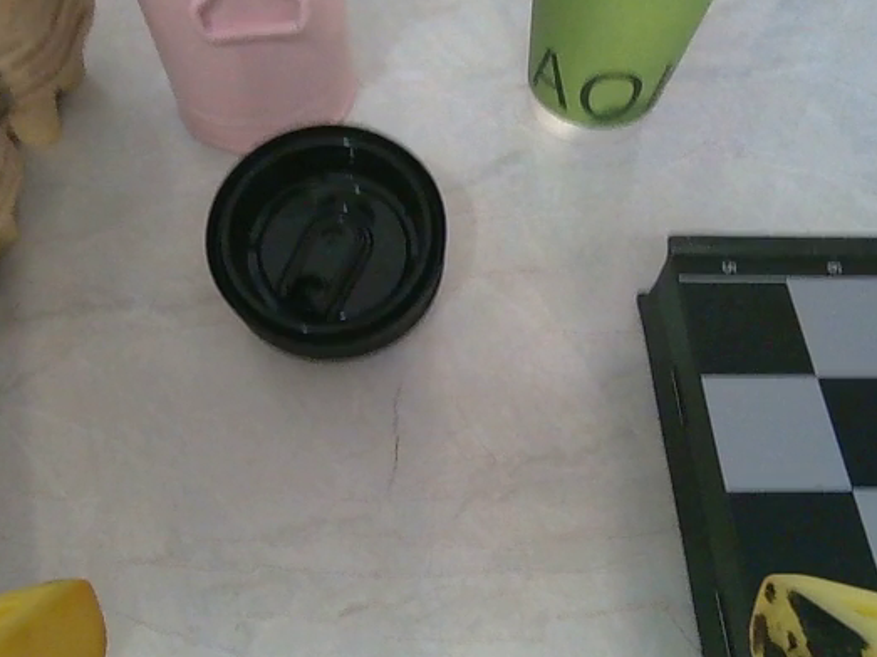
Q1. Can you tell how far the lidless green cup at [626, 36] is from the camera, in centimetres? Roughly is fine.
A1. The camera is 27 centimetres from the lidless green cup at [626, 36].

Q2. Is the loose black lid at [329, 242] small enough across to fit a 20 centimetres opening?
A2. Yes.

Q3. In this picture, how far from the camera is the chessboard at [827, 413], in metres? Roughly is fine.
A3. I'd say 0.22 metres.

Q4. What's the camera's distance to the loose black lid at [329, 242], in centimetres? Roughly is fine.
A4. Depth: 26 centimetres.

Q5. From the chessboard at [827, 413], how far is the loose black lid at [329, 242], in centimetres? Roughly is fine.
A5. Straight line: 19 centimetres.

